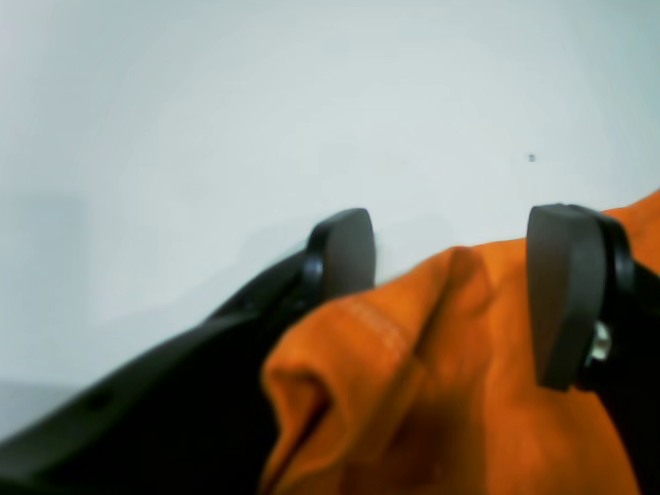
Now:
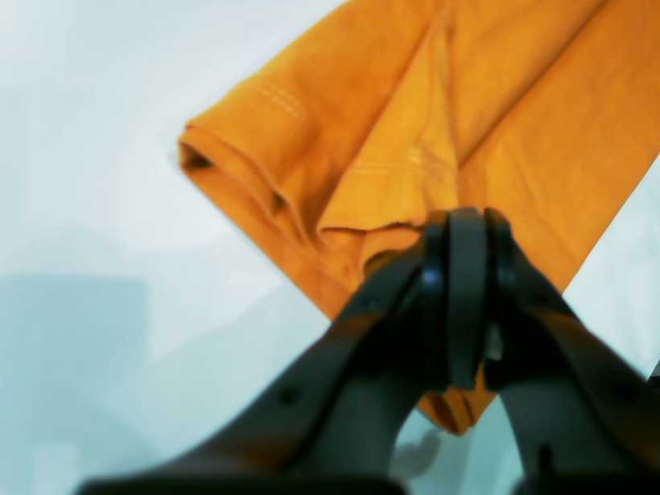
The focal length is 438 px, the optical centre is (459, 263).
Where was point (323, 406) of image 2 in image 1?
on the gripper
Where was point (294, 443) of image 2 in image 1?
on the gripper
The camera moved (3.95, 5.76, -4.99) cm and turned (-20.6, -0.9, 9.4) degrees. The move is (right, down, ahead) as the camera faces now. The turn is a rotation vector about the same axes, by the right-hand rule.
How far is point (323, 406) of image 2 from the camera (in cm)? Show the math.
Same point in image 1: it moves with the camera, so can't triangulate
Depth by eye ≈ 6.4 cm
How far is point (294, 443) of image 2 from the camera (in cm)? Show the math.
Same point in image 1: it moves with the camera, so can't triangulate
Depth by eye ≈ 5.7 cm
